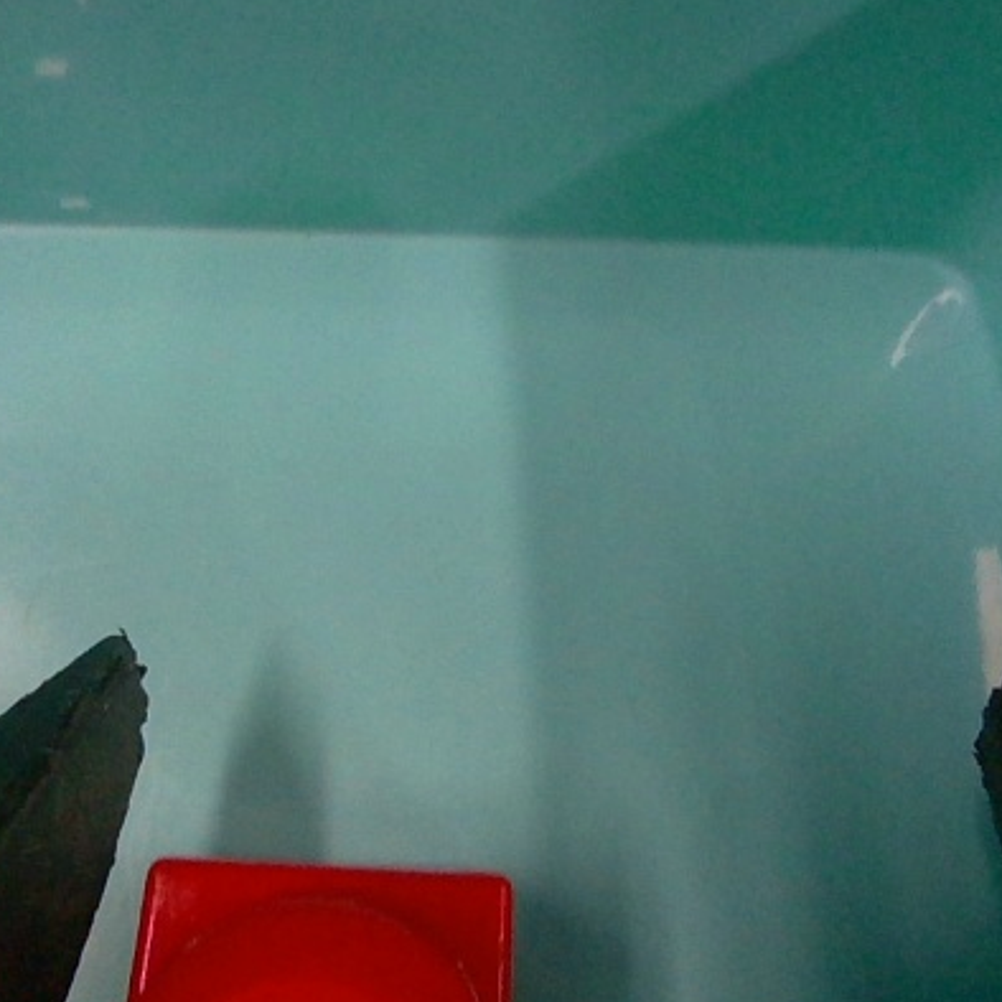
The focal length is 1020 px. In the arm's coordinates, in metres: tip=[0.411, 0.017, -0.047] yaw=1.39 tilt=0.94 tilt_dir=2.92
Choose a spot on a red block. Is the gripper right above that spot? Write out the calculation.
Red block: at (324, 947)
Where the gripper would land: (530, 718)
Offset right in the image ~ -0.021 m
Offset up in the image ~ -0.024 m
Image right, in the arm's axes = (cos(yaw), sin(yaw)) = (cos(1.39), sin(1.39)) = (0.180, 0.984)
Image up, in the arm's axes = (-sin(yaw), cos(yaw)) = (-0.984, 0.180)
Move = offset right * image right + offset up * image up = -0.021 * (0.180, 0.984) + (-0.024) * (-0.984, 0.180) = (0.020, -0.025) m
Target = tip + move = (0.411, 0.017) + (0.020, -0.025) = (0.431, -0.008) m
Length of the move = sqrt(0.020**2 + (-0.025)**2) = 0.032 m
Lined up (within 0.02 m)? 0.032 >= 0.02, so no
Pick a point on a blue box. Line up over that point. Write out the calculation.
Blue box: at (408, 451)
Where the gripper would land: (530, 718)
Offset right in the image ~ -0.016 m
Offset up in the image ~ 0.035 m
Image right, in the arm's axes = (cos(yaw), sin(yaw)) = (cos(1.39), sin(1.39)) = (0.180, 0.984)
Image up, in the arm's axes = (-sin(yaw), cos(yaw)) = (-0.984, 0.180)
Move = offset right * image right + offset up * image up = -0.016 * (0.180, 0.984) + 0.035 * (-0.984, 0.180) = (-0.037, -0.009) m
Target = tip + move = (0.411, 0.017) + (-0.037, -0.009) = (0.374, 0.008) m
Length of the move = sqrt((-0.037)**2 + (-0.009)**2) = 0.038 m
Lined up already (within 0.02 m)? 0.038 >= 0.02, so no
